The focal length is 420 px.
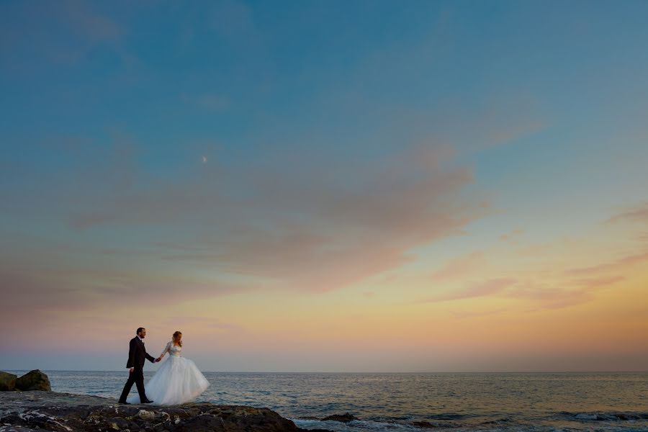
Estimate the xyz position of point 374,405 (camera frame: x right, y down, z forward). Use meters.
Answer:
(5.04, 18.77, 41.75)

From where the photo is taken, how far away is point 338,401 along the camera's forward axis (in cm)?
4556

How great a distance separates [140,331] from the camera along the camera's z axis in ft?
54.9

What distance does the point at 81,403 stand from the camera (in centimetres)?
1530

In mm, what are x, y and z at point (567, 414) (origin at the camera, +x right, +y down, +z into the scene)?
(19619, 16015, 33938)

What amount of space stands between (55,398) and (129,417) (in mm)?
5395

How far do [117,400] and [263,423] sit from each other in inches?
263

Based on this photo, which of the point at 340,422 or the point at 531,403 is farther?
the point at 531,403

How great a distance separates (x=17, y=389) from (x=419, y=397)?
43258mm

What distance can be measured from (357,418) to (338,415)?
1.41 m

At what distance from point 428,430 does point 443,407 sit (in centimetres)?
1708

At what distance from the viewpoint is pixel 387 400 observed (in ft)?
155

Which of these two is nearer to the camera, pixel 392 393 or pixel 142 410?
pixel 142 410

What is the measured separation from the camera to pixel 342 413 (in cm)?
3300

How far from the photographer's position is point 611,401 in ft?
155

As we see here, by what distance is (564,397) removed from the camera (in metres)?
52.1

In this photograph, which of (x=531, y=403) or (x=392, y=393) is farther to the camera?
(x=392, y=393)

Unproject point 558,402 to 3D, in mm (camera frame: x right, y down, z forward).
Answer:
(25525, 20271, 45781)

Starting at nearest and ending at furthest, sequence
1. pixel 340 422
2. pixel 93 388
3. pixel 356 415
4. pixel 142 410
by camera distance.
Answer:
pixel 142 410 → pixel 340 422 → pixel 356 415 → pixel 93 388

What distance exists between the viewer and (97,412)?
13617 mm

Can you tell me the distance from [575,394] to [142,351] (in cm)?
6132

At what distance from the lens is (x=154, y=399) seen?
16359 millimetres

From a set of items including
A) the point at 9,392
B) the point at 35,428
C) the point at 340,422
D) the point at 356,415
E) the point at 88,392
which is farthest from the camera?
the point at 88,392
